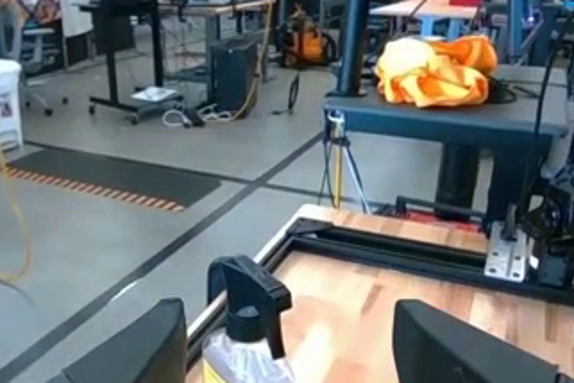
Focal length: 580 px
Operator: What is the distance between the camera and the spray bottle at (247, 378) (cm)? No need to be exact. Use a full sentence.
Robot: In camera coordinates, the spray bottle at (247, 378) has a depth of 43 centimeters.
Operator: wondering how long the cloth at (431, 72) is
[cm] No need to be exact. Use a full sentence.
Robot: The estimated length of the cloth at (431, 72) is 25 centimeters.
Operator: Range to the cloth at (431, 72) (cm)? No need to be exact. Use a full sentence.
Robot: The depth of the cloth at (431, 72) is 112 centimeters.
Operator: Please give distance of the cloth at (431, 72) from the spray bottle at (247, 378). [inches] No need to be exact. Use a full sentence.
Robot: The segment joining the cloth at (431, 72) and the spray bottle at (247, 378) has a length of 35 inches.
